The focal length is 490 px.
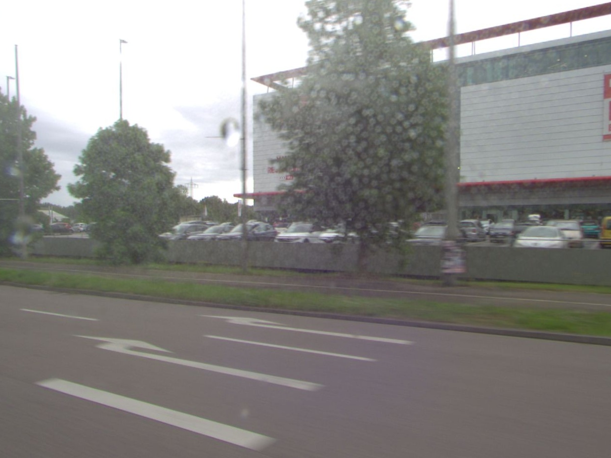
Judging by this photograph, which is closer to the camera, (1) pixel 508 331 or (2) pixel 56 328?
(1) pixel 508 331

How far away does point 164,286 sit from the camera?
13.5 meters

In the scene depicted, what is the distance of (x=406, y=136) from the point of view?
14986 millimetres

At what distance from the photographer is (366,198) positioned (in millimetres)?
13857

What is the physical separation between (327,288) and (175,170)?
1364 centimetres

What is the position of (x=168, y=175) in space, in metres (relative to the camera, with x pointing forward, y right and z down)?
(23.85, -6.64, -2.51)

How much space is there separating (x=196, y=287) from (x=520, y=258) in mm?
12698

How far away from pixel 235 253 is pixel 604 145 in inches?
2207

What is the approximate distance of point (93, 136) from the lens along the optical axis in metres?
23.8

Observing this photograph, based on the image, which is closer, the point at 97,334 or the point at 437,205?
the point at 97,334

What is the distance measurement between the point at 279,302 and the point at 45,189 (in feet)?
82.9

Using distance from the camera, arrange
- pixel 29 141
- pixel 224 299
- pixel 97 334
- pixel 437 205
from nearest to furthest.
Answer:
pixel 97 334 → pixel 224 299 → pixel 437 205 → pixel 29 141

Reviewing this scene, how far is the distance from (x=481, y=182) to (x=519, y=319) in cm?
6041

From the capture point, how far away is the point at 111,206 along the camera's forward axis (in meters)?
22.4

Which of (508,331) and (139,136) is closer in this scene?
(508,331)

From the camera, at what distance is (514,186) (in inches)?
2503

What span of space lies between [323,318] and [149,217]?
15.2m

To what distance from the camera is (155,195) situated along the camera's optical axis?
2314 cm

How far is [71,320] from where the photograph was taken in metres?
9.28

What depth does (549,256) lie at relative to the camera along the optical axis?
18.2 meters

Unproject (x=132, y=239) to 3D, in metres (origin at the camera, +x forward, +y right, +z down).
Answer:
(22.80, -8.07, 0.50)

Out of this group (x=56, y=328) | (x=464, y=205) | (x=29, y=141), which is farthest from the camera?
(x=464, y=205)

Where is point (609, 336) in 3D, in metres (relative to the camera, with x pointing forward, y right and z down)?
(7.31, 4.67, 1.58)
